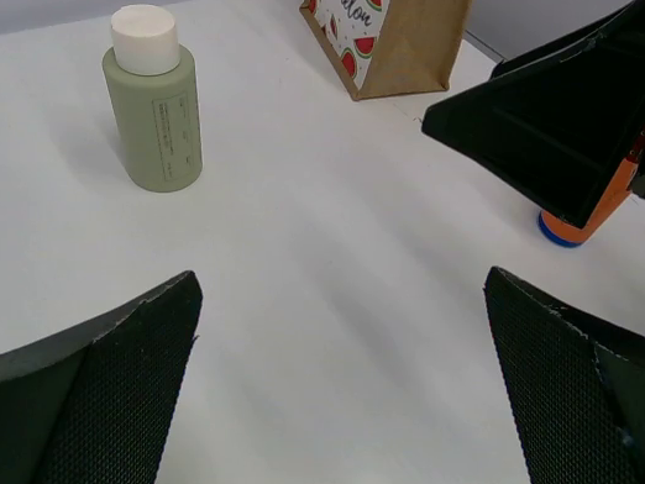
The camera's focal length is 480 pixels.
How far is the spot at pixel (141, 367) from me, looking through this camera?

11.0 centimetres.

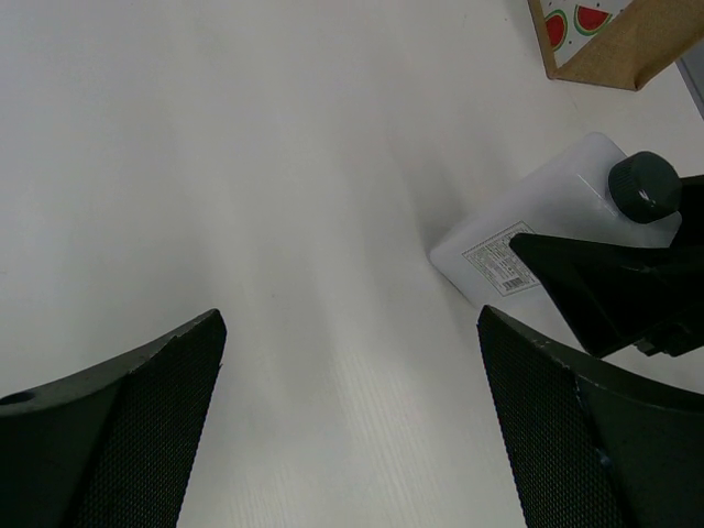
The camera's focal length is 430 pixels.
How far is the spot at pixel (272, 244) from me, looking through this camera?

32.2 centimetres.

